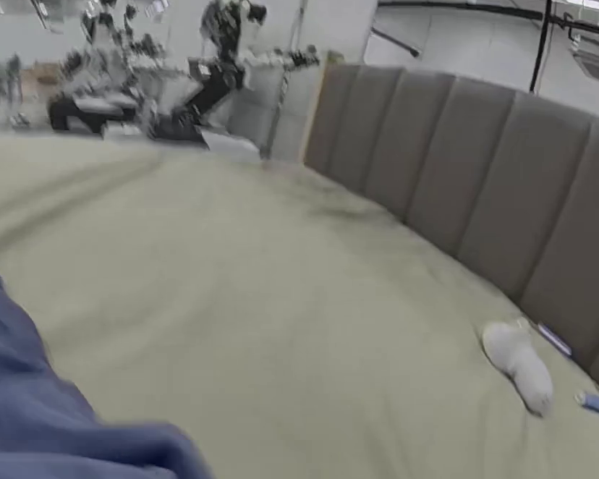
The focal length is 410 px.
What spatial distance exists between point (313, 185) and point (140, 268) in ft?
2.163

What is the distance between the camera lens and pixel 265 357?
261 millimetres

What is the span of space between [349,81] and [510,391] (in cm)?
93.9

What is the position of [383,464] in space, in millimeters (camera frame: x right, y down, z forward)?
(53, 118, 205)

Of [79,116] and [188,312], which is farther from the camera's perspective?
[79,116]

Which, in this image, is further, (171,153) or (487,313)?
(171,153)

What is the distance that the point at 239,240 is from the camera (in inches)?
18.00

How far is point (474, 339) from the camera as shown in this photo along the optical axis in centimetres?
43.0

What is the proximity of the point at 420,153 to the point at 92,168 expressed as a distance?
2.131 feet

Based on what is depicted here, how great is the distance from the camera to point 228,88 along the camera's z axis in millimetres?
2612

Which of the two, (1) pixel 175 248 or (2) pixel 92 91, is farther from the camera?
(2) pixel 92 91

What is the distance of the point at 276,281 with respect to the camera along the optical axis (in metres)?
0.384

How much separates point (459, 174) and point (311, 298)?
0.551 metres

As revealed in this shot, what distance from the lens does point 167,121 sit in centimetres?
259.2

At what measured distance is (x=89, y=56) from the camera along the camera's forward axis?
3450mm

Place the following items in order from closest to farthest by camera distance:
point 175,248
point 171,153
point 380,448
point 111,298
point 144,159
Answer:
point 380,448 < point 111,298 < point 175,248 < point 144,159 < point 171,153

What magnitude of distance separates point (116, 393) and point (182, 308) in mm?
105

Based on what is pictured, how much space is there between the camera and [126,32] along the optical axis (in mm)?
3975

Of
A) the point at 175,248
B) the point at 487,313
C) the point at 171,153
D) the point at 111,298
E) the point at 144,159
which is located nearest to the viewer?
the point at 111,298

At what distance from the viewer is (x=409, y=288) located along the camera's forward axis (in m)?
0.498

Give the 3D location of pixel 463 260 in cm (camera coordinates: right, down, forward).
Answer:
(31.1, 2.5, 76.1)

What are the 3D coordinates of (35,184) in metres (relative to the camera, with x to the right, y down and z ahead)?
(-0.329, -0.088, 0.459)

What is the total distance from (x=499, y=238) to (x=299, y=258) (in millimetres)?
432
